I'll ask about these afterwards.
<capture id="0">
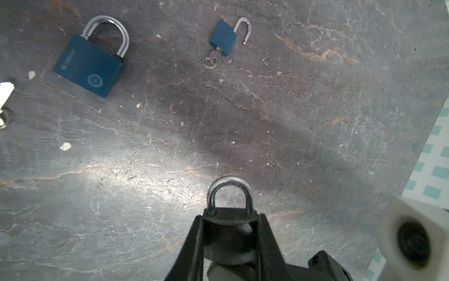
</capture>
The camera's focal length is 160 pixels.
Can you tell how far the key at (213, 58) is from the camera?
0.179 m.
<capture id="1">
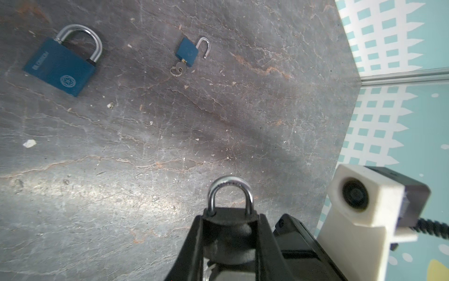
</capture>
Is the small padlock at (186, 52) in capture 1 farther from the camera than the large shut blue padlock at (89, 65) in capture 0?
Yep.
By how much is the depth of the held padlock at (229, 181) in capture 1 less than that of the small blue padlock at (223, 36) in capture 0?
0.089 m.
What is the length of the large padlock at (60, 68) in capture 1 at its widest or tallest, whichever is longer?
0.062 m.
